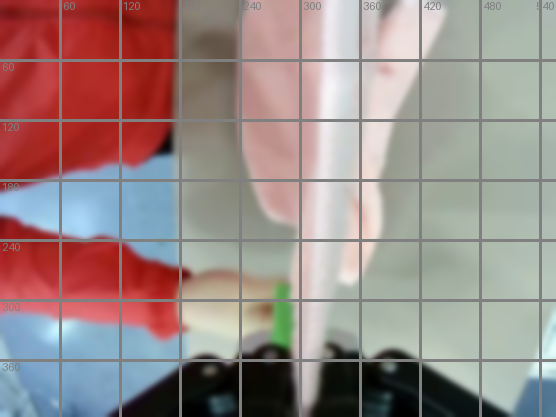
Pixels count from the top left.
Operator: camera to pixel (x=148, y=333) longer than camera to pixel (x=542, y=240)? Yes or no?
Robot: Yes
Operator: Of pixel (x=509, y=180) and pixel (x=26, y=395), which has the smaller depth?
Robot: Pixel (x=509, y=180)
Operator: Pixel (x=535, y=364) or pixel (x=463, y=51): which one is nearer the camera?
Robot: Pixel (x=463, y=51)
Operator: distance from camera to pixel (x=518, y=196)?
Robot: 0.434m
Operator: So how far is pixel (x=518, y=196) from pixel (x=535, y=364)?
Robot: 0.438m
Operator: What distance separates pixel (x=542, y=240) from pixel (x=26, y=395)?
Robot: 4.226m
